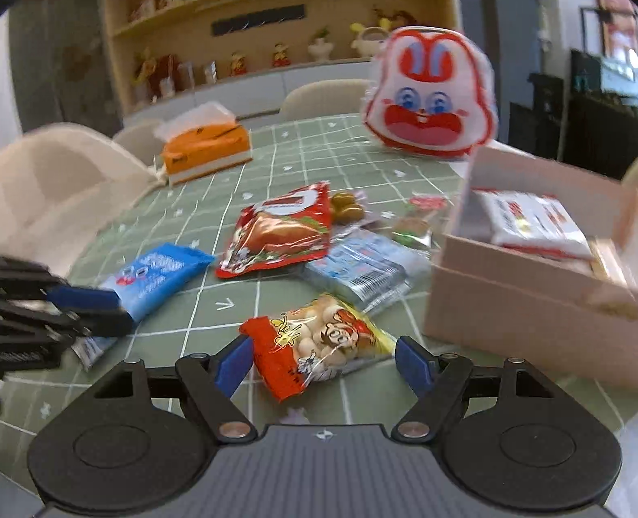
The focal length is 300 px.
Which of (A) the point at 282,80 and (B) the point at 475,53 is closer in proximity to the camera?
(B) the point at 475,53

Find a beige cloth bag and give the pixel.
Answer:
(57,185)

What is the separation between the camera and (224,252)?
275 millimetres

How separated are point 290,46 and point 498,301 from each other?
1606 mm

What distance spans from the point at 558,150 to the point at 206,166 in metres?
2.365

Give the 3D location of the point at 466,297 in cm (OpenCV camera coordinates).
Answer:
(7.4, 1.9, 13.9)

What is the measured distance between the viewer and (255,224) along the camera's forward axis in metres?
0.274

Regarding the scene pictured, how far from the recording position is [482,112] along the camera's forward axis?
354 millimetres

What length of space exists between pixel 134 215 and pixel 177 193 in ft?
0.264

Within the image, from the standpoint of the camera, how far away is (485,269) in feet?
0.415

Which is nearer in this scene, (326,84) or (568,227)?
(568,227)

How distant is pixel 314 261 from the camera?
0.732 feet

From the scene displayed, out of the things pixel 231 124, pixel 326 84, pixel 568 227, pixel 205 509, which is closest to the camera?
pixel 205 509

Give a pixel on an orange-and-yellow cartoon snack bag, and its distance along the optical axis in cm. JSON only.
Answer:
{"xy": [316, 340], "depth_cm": 13.5}

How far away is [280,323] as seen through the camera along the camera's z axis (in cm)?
14.3

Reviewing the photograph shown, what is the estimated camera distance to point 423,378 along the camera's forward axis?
95mm

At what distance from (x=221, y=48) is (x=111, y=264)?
1484 mm

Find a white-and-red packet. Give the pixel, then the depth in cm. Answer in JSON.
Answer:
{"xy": [536, 221], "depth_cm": 17.8}

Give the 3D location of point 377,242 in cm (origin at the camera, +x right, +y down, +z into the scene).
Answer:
(4.6, -1.3, 23.4)

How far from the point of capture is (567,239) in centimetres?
15.8

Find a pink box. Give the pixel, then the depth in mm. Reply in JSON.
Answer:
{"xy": [524, 303], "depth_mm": 121}
